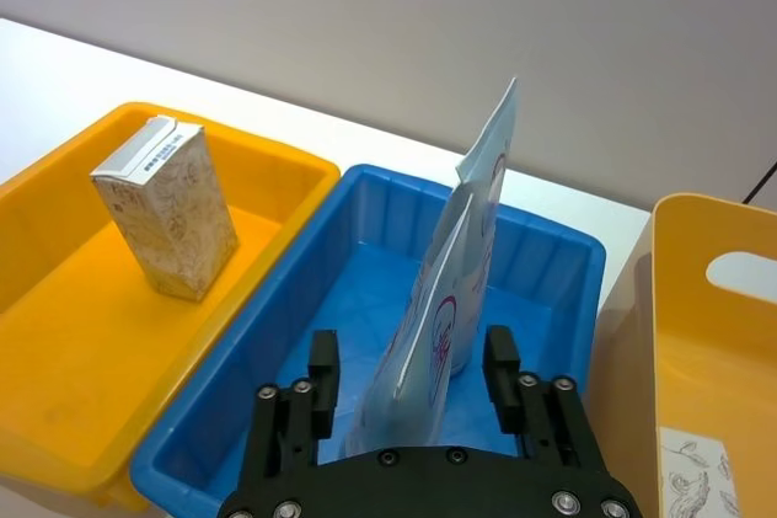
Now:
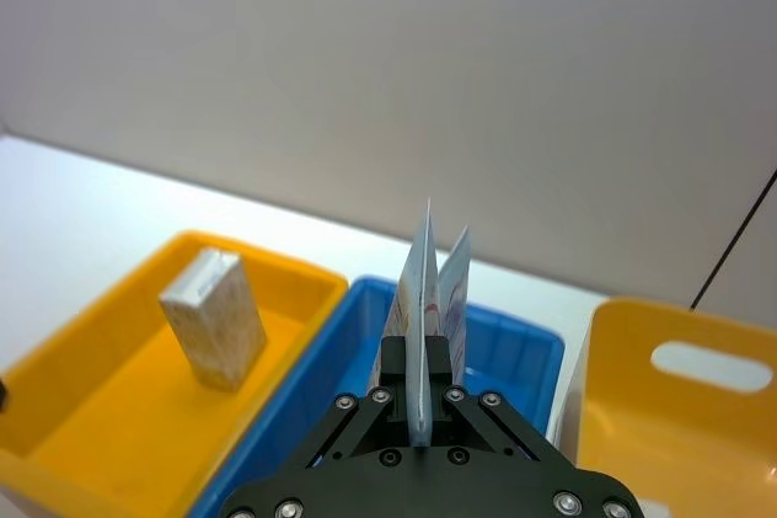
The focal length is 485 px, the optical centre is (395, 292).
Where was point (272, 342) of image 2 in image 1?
[244, 245]
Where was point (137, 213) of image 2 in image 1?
[72, 89]
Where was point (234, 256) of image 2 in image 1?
[193, 126]
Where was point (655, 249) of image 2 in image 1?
[704, 147]
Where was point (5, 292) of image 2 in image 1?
out of view
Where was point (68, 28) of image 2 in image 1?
out of view
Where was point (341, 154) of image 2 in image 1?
[328, 17]
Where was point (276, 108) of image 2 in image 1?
out of view
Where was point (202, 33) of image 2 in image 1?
out of view
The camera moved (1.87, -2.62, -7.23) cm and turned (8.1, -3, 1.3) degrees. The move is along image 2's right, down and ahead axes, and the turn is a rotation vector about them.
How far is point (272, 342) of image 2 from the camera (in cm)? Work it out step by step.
In image 1: (244, 245)
Lens distortion: small
Without the rotation = (244, 245) rotated by (-8.1, 3, -1.3) degrees = (272, 317)
Parallax in y = 317 - 342 = -25 px
Pixels from centre = 317 - 292 = 25 px
Depth = (focal length * move down - pixels from centre * move ahead) / parallax = (485 * (-2.62) - 25 * (-7.23)) / (-25) = (-1270.7 - (-180.75)) / (-25) = -1089.95 / (-25) = 43.6 cm
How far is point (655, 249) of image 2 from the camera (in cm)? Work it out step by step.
In image 1: (704, 147)
Lens distortion: small
Without the rotation = (704, 147) rotated by (-8.1, 3, -1.3) degrees = (727, 208)
Parallax in x = 727 - 655 = 72 px
Pixels from centre = 727 - 395 = 332 px
Depth = (focal length * move right - pixels from centre * move ahead) / parallax = (485 * 1.87 - 332 * (-7.23)) / 72 = (906.95 - (-2400.36)) / 72 = 3307.31 / 72 = 45.9 cm
